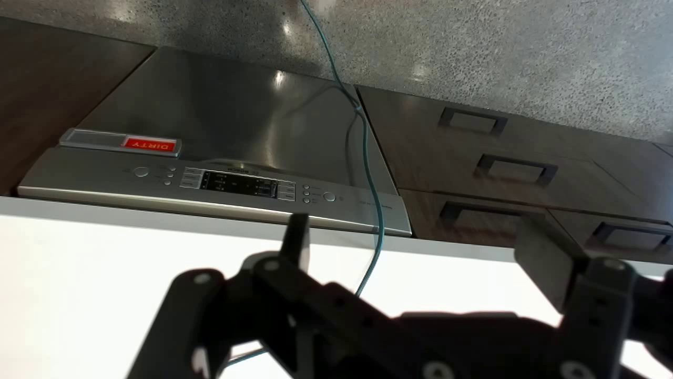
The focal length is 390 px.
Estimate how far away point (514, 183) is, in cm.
92.3
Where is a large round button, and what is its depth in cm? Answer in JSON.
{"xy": [141, 171], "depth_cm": 59.5}
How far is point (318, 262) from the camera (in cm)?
58.0
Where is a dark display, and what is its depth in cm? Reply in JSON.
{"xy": [221, 182], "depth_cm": 61.9}
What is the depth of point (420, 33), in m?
1.252
